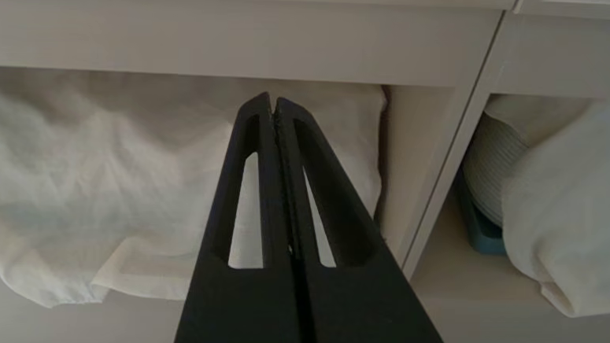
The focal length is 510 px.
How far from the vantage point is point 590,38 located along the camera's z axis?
0.481 metres

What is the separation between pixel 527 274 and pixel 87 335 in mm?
751

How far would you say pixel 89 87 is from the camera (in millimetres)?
728

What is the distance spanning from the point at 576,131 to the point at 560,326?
33.2cm

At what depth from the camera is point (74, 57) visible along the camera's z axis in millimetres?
479

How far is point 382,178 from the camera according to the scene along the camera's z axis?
813mm

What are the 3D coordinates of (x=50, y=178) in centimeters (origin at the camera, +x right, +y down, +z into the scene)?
(-38.6, 1.2, 73.6)

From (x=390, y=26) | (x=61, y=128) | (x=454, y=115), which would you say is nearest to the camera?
(x=390, y=26)

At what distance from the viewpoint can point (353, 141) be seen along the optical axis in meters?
0.762

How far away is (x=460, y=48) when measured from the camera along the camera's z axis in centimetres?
48.8

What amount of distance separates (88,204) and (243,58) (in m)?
0.420

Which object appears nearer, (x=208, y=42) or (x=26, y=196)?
(x=208, y=42)

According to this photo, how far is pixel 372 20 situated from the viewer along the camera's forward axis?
18.10 inches

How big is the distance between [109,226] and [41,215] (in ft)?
0.352

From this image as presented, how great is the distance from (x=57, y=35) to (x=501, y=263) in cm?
73.0

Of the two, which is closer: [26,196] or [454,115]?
[454,115]

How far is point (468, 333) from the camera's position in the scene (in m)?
0.883

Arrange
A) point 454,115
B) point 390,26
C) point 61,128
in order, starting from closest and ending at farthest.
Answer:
point 390,26, point 454,115, point 61,128

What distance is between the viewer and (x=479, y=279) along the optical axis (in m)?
0.841

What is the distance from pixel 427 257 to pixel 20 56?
2.163ft

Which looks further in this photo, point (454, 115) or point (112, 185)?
point (112, 185)

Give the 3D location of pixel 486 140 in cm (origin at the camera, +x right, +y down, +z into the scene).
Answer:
(28.0, -5.1, 85.3)

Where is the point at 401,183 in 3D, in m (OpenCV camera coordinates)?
(0.126, 0.014, 0.714)
